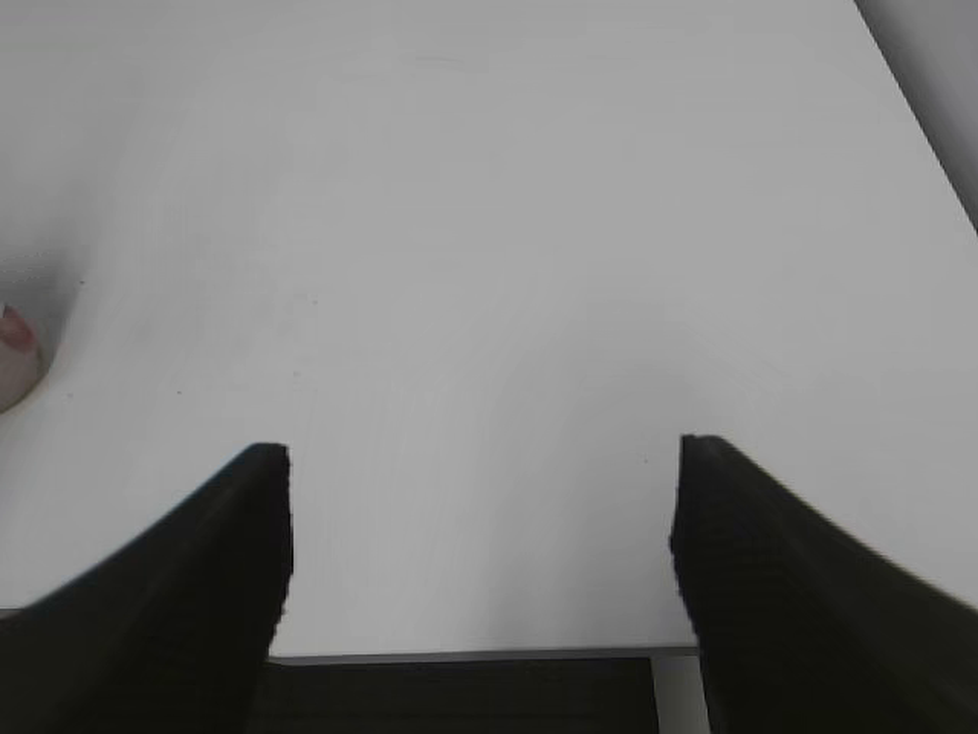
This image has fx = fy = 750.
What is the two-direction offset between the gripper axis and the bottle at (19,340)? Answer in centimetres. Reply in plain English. Shift 25.0 centimetres left and 9.9 centimetres down.
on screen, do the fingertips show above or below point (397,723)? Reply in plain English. In the image, the fingertips are above point (397,723).
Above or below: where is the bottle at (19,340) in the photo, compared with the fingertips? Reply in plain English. In the photo, the bottle at (19,340) is above the fingertips.
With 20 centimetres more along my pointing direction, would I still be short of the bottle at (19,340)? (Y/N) Y
